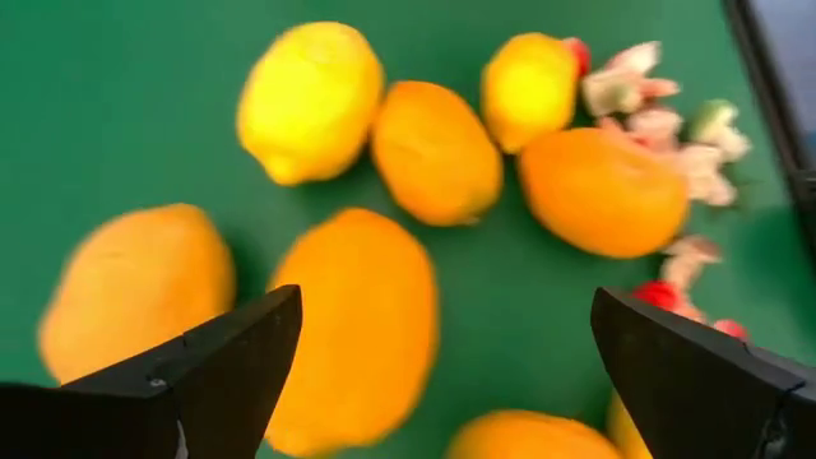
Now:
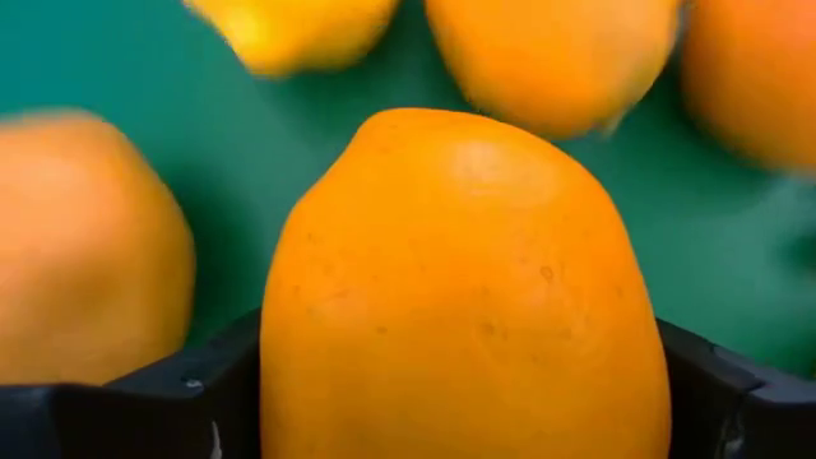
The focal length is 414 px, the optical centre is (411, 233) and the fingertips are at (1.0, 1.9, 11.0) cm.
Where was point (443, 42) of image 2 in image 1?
[378, 172]
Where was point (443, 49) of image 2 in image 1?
[379, 175]
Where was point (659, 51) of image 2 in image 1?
[488, 189]
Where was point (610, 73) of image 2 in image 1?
[453, 200]
